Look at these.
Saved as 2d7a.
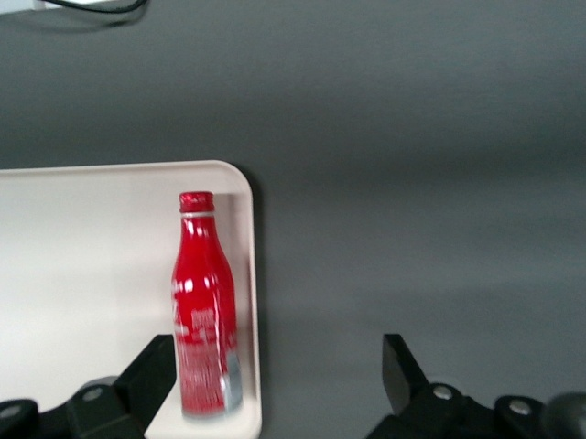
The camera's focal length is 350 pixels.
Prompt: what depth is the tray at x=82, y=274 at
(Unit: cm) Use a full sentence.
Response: Relative to the camera, the tray at x=82, y=274 sits at a depth of 33.9 cm.

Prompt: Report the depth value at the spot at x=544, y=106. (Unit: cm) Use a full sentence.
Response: Looking through the camera, the spot at x=544, y=106 is about 30.8 cm away.

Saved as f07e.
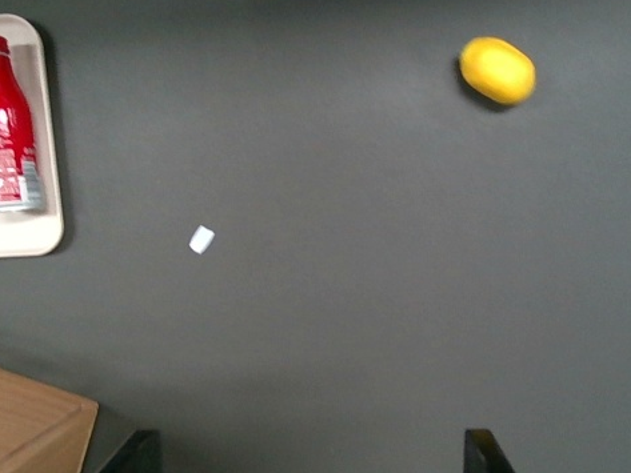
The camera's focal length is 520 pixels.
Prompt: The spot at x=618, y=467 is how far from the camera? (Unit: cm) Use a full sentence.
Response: Judging by eye, the spot at x=618, y=467 is 57.9 cm from the camera.

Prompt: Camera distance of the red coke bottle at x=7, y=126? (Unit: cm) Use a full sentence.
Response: Seen from the camera, the red coke bottle at x=7, y=126 lies at a depth of 57.5 cm.

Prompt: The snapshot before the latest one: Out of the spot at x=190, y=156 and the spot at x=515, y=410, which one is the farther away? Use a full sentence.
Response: Comparing the spot at x=515, y=410 and the spot at x=190, y=156, the more distant object is the spot at x=190, y=156.

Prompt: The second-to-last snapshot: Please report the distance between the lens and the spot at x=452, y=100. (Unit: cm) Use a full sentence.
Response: Judging by eye, the spot at x=452, y=100 is 31.3 cm from the camera.

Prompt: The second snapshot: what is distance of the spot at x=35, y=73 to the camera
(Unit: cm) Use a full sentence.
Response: The spot at x=35, y=73 has a depth from the camera of 60.5 cm.

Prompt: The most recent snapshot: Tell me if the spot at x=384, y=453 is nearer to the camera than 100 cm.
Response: yes

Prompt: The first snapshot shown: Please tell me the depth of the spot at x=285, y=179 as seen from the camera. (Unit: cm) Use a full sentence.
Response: Seen from the camera, the spot at x=285, y=179 lies at a depth of 32.6 cm.

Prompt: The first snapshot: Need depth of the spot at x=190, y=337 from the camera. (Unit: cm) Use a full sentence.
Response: The spot at x=190, y=337 sits 28.9 cm from the camera.

